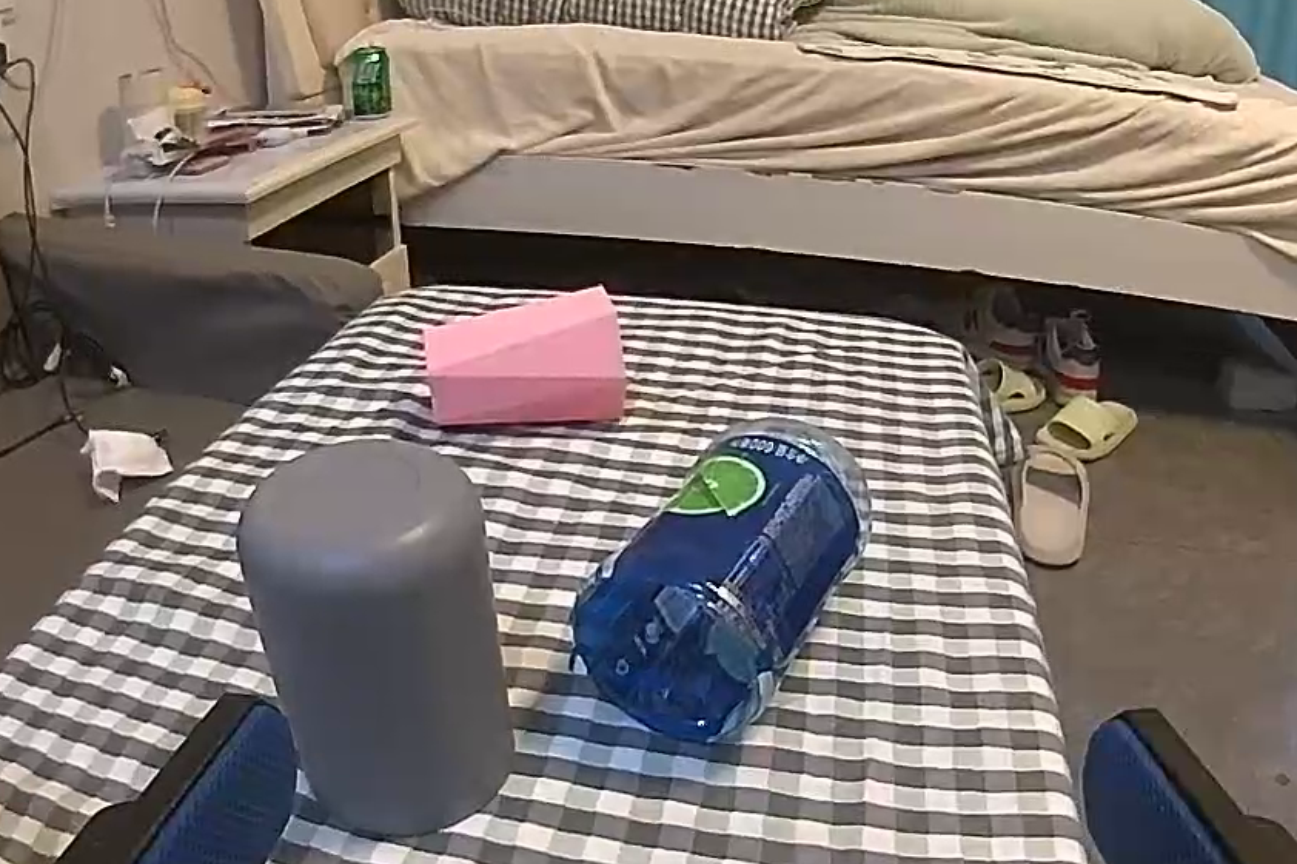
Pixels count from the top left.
Q1. Does the pink box at (536, 361) span less than 3 centimeters in width? Format: JSON
A1. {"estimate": false}

Q2. Does moving the blue bottle to where the pink box at (536, 361) is mean moving it farther from the camera or closer to the camera? Format: JSON
A2. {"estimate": "farther"}

Q3. Does the blue bottle have a width larger than 10 centimeters? Format: JSON
A3. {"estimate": false}

Q4. The blue bottle remains still. In the picture, must the pink box at (536, 361) travel down or up to get to it? Format: JSON
A4. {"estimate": "down"}

